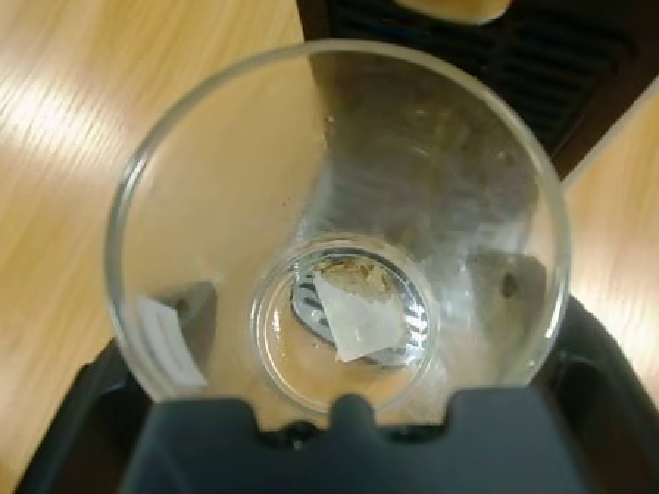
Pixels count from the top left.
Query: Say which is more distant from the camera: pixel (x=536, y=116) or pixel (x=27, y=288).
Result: Pixel (x=27, y=288).
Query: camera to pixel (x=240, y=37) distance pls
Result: 24.8 cm.
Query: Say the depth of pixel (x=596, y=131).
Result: 11.6 cm.
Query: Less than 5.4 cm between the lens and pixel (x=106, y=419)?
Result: Nope.
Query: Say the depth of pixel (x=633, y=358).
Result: 17.5 cm.
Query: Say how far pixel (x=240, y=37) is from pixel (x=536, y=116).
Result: 18.0 cm.
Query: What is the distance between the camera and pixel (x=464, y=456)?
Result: 4.7 cm.
